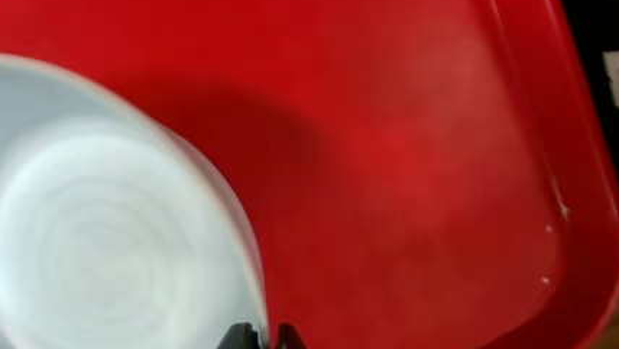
In this image, the depth of the spot at [164, 249] is roughly 4.7 inches.
From the lens, the bowl at [20, 239] is about 4.6 inches away.
The spot at [502, 257] appears at a camera distance of 7.8 inches.
Of the spot at [168, 316] and the spot at [91, 16], the one with the larger depth is the spot at [91, 16].
The spot at [547, 312] appears at a camera distance of 8.0 inches.
